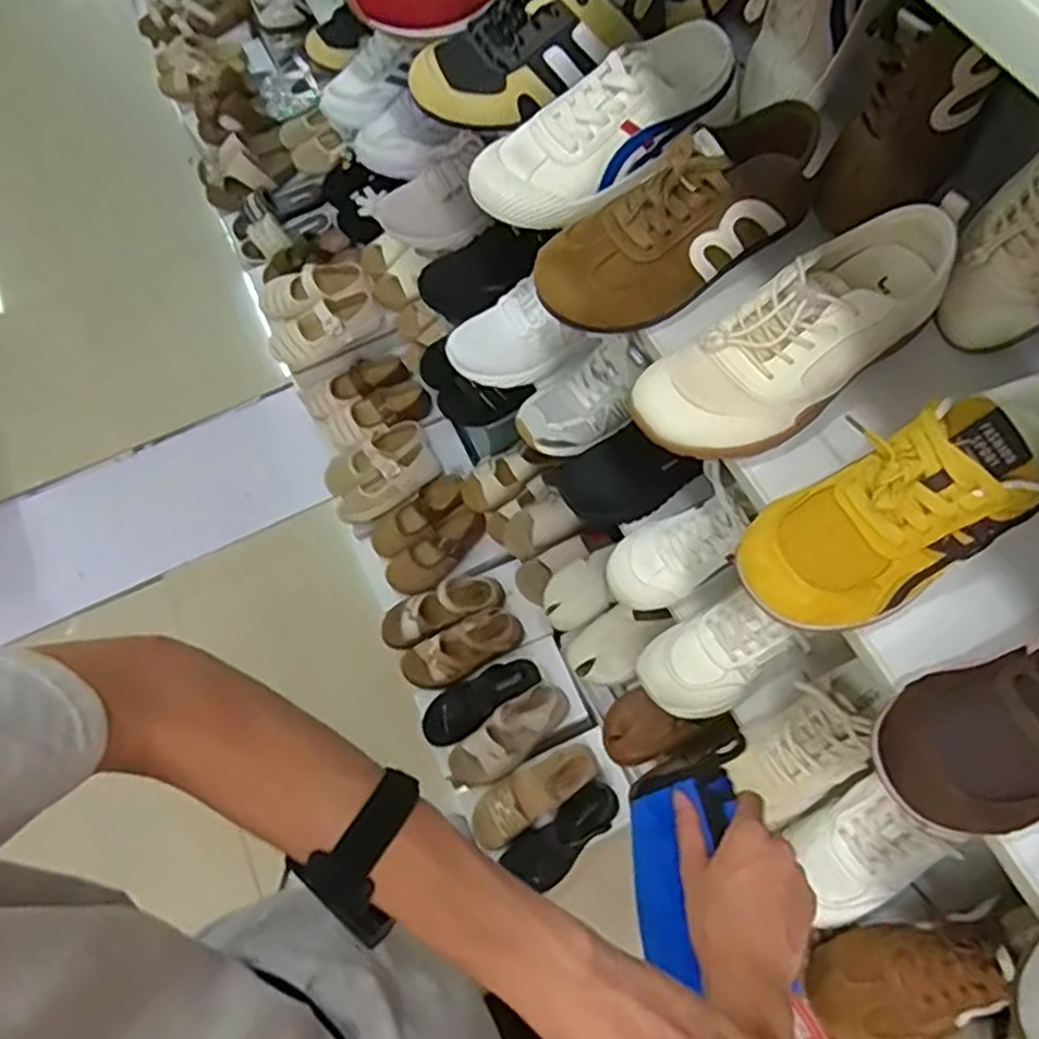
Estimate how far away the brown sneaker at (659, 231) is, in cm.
56.2
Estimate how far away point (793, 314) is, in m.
0.48
